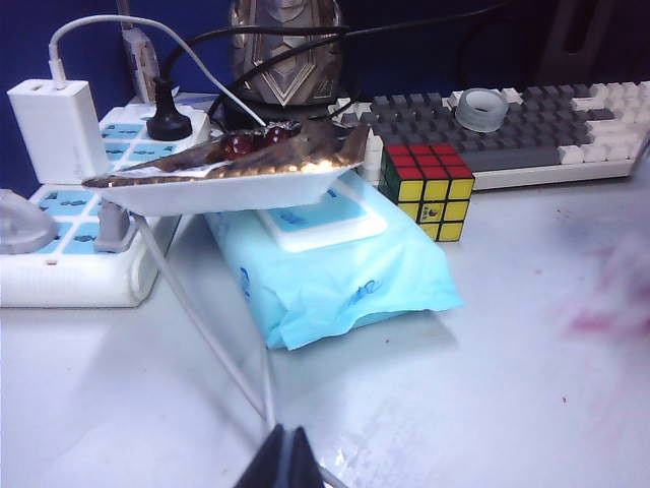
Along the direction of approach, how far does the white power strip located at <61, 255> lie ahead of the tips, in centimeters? 17.6 cm
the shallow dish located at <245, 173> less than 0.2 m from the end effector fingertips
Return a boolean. true
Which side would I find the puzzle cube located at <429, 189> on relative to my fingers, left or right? right
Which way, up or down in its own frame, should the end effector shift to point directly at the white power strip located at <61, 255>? down
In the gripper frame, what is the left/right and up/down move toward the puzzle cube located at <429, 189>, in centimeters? right by 7.5 cm, then down by 4.5 cm
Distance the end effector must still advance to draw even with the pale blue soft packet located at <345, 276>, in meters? 0.144 m
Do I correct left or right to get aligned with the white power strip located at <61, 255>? left
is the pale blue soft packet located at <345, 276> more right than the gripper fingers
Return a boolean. true
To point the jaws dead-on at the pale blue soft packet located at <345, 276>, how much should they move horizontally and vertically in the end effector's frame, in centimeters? right by 1.4 cm, then down by 5.5 cm
